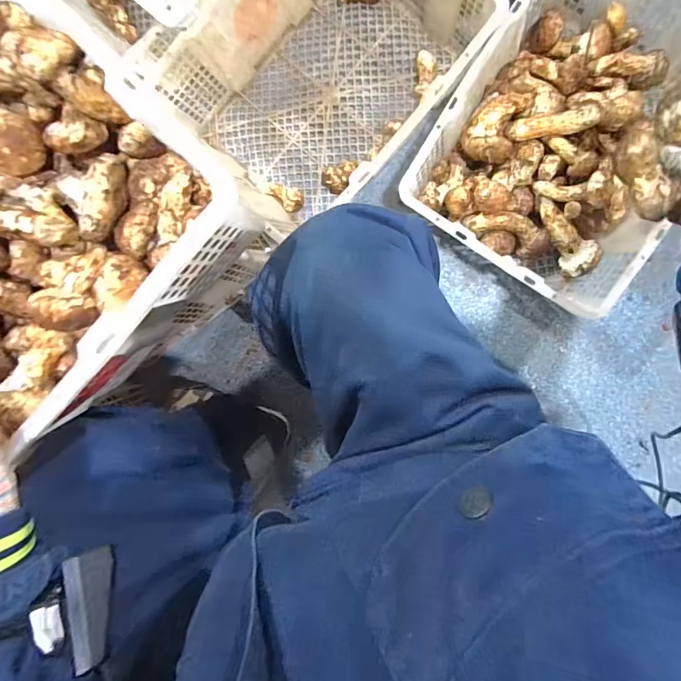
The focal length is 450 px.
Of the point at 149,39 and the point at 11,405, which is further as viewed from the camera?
the point at 149,39

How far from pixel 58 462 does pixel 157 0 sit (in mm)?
593

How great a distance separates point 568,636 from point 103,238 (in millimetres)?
441

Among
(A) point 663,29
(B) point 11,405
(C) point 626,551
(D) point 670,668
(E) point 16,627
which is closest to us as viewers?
(D) point 670,668

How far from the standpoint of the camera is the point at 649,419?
76.2cm

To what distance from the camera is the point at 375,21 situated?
720 mm

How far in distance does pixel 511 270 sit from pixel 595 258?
0.557 ft

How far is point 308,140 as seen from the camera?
30.04 inches

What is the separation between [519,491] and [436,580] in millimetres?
43

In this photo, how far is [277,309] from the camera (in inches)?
15.76

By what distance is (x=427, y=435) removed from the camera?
0.353 metres

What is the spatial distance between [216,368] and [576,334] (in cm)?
65.6

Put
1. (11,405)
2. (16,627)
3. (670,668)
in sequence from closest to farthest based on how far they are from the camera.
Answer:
(670,668)
(16,627)
(11,405)

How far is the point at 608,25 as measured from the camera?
0.606 metres

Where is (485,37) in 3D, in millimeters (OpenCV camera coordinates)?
(200, -420, 562)

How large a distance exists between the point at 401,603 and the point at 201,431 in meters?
0.451

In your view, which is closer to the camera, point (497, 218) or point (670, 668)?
point (670, 668)

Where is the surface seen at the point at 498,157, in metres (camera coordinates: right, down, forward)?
(0.239, -0.277, 0.632)

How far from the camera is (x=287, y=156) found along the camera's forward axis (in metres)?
0.776

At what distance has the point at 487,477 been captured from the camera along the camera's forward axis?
0.588 ft

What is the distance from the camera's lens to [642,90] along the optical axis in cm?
63.5

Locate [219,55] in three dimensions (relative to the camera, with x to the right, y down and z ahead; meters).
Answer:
(-0.193, -0.459, 0.684)

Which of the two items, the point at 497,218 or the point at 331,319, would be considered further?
the point at 497,218
